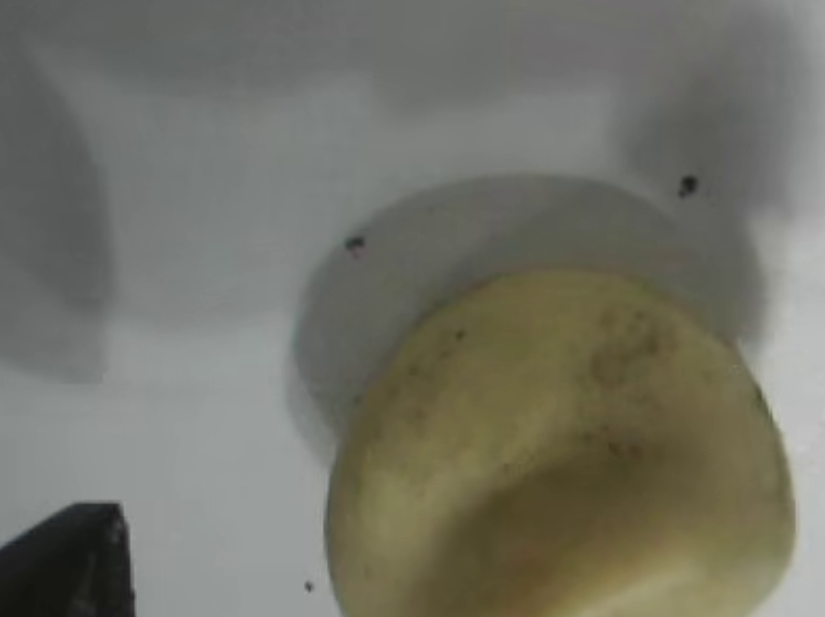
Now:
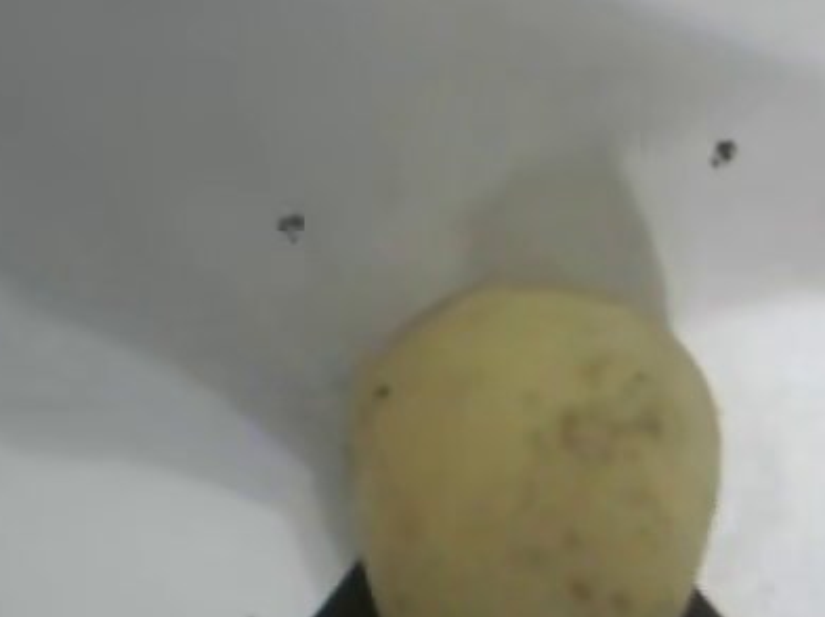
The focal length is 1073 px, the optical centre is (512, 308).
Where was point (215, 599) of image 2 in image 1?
[279, 585]
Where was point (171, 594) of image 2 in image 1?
[242, 581]
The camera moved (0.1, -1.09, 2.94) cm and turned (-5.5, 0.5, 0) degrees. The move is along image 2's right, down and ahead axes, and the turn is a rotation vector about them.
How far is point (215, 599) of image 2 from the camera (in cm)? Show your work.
In image 1: (279, 585)
Lens distortion: small
With the camera's turn undone = (279, 585) rotated by (5.5, -0.5, 0) degrees = (274, 478)
Disparity in y = 478 - 599 = -121 px
Pixels from centre = 478 - 308 = 170 px
Depth = (focal length · move down - pixels from centre · move ahead) / disparity = (1073 · (-1.09) - 170 · 2.94) / (-121) = (-1169.57 - 499.8) / (-121) = -1669.37 / (-121) = 13.8 cm
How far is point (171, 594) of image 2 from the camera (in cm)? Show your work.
In image 1: (242, 581)
Lens distortion: small
With the camera's turn undone = (242, 581) rotated by (5.5, -0.5, 0) degrees = (237, 474)
Disparity in y = 474 - 594 = -120 px
Pixels from centre = 474 - 308 = 166 px
Depth = (focal length · move down - pixels from centre · move ahead) / disparity = (1073 · (-1.09) - 166 · 2.94) / (-120) = (-1169.57 - 488.04) / (-120) = -1657.61 / (-120) = 13.8 cm
